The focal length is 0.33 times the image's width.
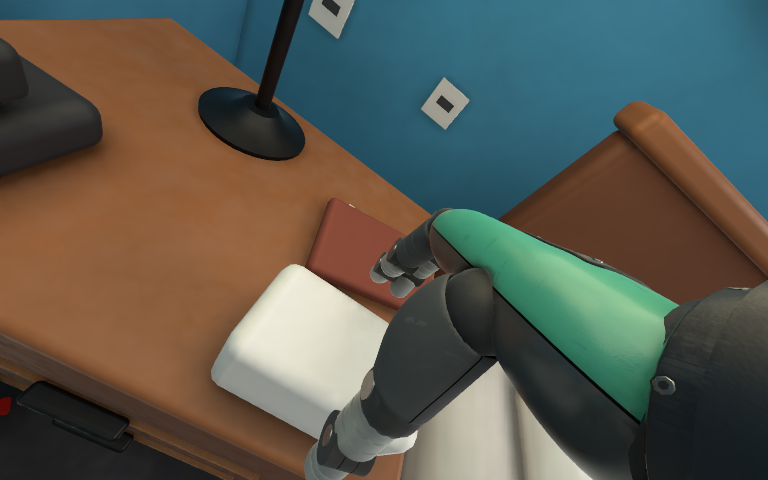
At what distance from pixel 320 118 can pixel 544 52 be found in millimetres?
1093

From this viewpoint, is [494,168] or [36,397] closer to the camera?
[36,397]

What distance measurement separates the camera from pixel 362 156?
1622 millimetres

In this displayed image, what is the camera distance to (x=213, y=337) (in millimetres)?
288

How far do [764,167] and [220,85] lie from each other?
203.2 centimetres

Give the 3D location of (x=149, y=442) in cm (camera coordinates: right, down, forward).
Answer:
(-45.4, 39.2, 53.8)

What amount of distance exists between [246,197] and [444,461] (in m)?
0.654

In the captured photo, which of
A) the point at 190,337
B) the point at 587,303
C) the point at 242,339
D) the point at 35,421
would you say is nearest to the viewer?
the point at 587,303

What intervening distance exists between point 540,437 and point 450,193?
1.237 metres

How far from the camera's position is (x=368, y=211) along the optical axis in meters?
0.550

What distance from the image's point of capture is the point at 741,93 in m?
1.061

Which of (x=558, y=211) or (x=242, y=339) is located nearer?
(x=242, y=339)

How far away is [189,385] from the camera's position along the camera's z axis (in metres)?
0.256

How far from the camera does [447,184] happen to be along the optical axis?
1594 millimetres

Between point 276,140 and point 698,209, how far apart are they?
89.2 centimetres

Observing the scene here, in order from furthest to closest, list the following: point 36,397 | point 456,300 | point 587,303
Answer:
point 36,397 → point 456,300 → point 587,303

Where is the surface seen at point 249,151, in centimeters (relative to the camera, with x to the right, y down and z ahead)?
(-21.9, -14.4, 45.3)

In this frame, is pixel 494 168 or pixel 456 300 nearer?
pixel 456 300

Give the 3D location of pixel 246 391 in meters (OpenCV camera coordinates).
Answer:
(-0.120, 0.132, 0.243)

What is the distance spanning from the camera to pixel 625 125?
1.838 ft

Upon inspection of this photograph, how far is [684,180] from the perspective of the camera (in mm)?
558

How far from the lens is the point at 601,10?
3.349ft

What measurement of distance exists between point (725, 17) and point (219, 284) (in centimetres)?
171.3
